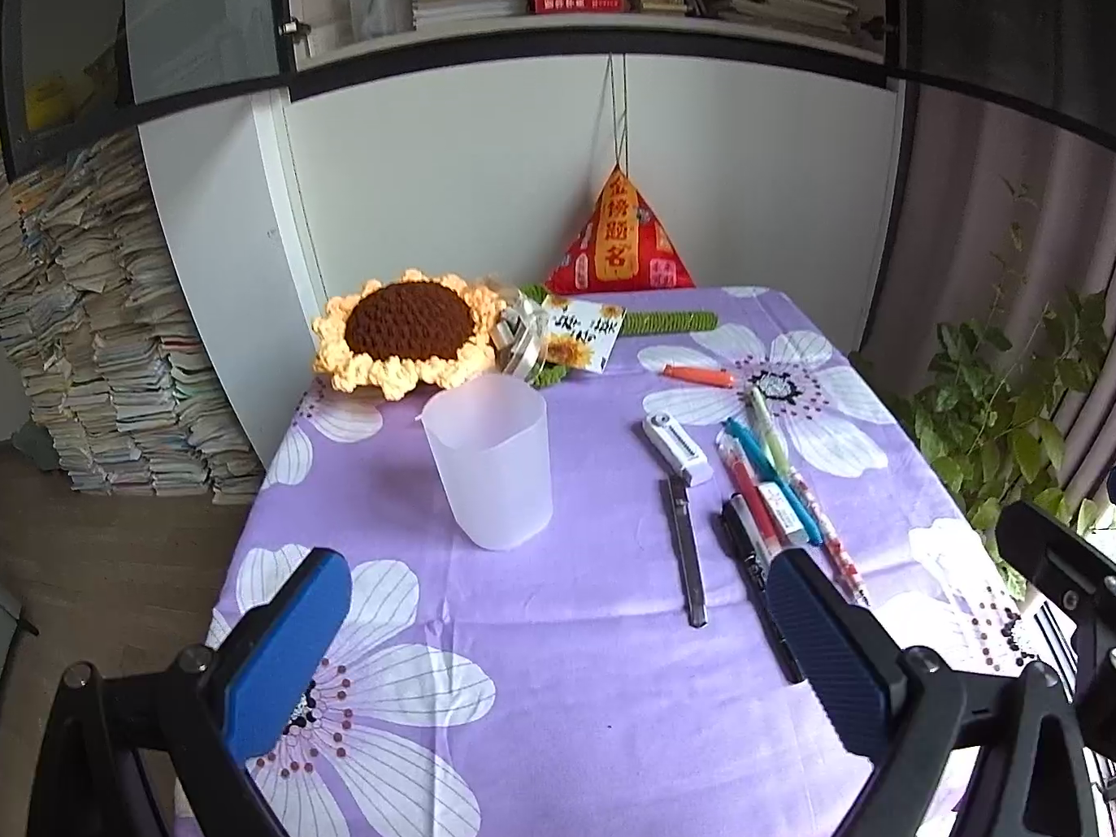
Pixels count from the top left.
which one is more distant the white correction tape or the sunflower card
That would be the sunflower card.
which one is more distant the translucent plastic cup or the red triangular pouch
That would be the red triangular pouch.
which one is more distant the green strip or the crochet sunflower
That would be the green strip.
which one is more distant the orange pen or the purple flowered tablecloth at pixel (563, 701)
That would be the orange pen.
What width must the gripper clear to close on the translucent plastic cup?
I'd put it at 2.8 inches.
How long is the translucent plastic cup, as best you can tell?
About 4.5 inches.
